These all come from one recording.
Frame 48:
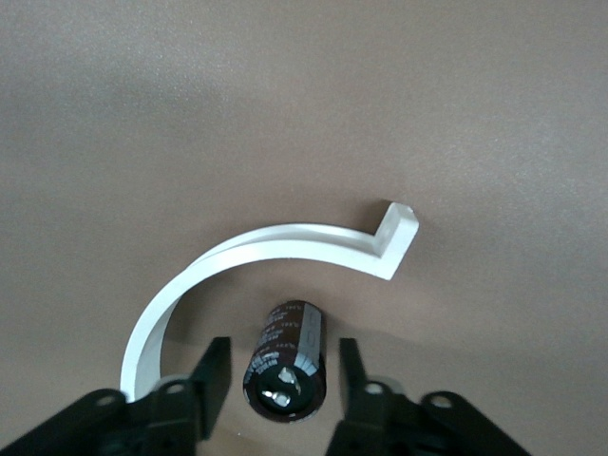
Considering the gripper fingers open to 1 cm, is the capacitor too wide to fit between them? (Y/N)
Y
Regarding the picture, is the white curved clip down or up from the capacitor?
Up
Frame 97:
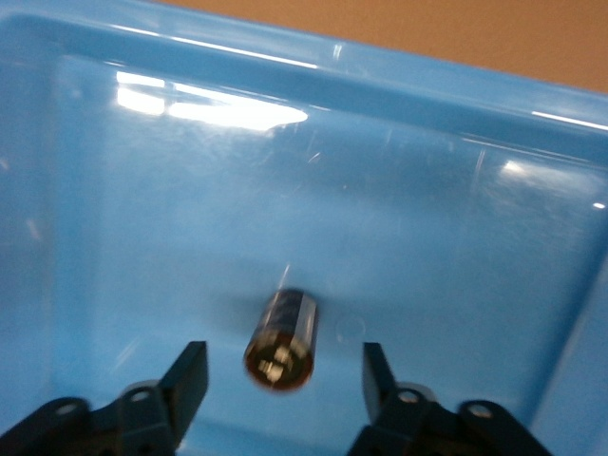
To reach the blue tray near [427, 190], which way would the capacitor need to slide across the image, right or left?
Right
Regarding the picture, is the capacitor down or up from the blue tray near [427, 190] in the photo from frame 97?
Down
